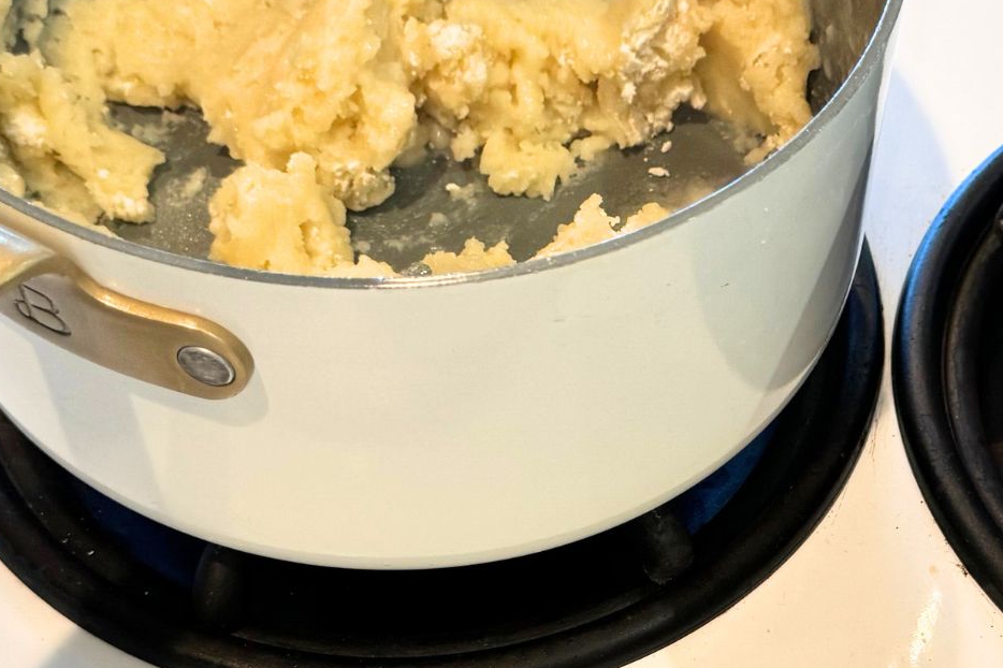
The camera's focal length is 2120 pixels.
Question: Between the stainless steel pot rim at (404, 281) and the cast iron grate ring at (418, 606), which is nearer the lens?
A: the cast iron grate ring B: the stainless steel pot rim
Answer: B

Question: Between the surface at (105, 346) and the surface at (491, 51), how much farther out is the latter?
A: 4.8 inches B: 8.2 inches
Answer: A

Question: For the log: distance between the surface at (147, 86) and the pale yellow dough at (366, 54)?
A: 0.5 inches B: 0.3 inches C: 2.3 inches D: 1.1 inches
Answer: C

